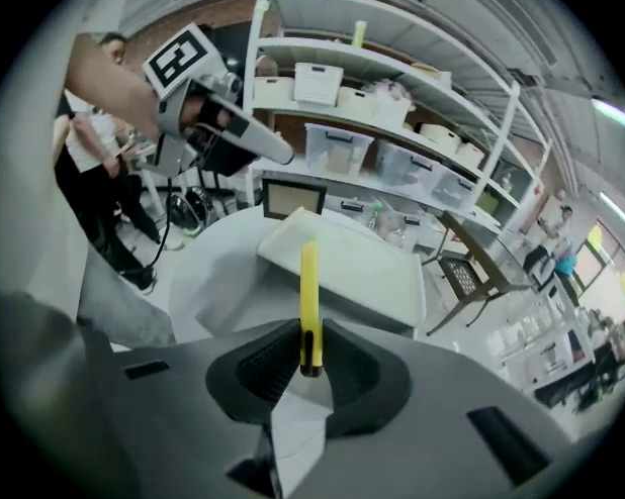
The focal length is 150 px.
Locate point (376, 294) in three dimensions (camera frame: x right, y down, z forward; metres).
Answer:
(0.085, 0.060, 0.190)

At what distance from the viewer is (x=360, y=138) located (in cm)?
78.5

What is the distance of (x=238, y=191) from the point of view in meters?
1.379

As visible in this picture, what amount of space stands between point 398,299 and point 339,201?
97.4 cm

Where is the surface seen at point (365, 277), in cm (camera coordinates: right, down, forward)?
(7.5, 3.9, 20.8)

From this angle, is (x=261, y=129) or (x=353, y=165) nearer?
(x=261, y=129)

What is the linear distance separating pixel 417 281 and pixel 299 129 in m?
1.706

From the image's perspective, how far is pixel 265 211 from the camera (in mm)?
381

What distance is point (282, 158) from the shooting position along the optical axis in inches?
5.62

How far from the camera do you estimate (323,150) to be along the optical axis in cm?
88.2

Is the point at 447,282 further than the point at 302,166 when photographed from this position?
Yes

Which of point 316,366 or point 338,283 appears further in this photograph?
point 338,283

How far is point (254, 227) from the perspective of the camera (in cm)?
35.7

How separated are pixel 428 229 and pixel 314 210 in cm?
126.5

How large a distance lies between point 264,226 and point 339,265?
9.19 inches

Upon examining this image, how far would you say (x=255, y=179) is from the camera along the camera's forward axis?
3.879 ft

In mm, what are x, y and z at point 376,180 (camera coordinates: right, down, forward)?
(496, -536, 1076)

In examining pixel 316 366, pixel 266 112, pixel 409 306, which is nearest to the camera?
pixel 316 366

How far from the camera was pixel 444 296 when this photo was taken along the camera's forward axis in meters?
1.121

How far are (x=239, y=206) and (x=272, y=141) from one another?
1.534 metres

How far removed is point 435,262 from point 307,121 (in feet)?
6.615

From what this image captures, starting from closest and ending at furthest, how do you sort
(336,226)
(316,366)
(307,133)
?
(316,366), (336,226), (307,133)

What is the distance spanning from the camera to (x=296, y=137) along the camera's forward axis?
137.6 cm
